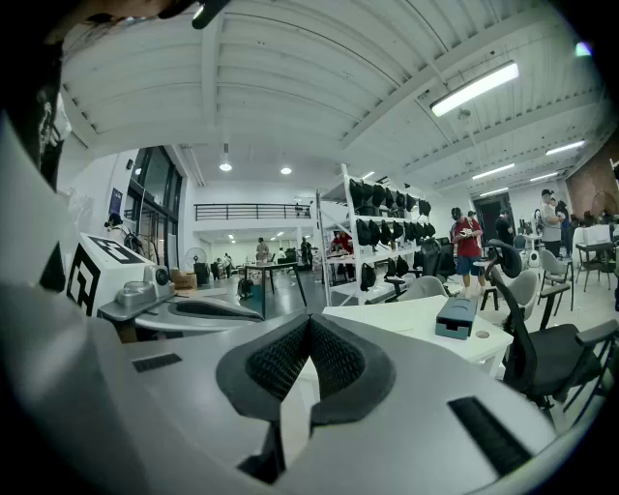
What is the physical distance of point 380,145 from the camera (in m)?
2.321

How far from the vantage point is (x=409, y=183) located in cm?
359.7

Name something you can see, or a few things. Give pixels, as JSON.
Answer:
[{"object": "glasses case", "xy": [455, 318]}]

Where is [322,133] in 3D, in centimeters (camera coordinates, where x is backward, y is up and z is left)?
(-202.6, 174.8, -17.1)

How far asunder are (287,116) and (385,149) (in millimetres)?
1954

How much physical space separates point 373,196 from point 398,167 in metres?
2.526

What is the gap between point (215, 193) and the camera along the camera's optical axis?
6101 mm

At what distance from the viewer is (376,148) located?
2.410 metres

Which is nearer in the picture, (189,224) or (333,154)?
(333,154)

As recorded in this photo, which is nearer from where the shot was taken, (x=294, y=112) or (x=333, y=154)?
(x=294, y=112)

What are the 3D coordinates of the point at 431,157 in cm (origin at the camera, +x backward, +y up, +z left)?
(-240.1, 188.8, -262.7)

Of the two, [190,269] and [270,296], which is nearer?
[270,296]

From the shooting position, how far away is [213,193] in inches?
239.13

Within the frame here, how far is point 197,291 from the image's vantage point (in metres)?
3.707

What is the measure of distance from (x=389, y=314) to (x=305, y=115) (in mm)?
2394

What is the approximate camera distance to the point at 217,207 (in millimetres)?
6051

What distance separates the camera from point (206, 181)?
6.069 m

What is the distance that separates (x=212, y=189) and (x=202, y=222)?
1.676 meters
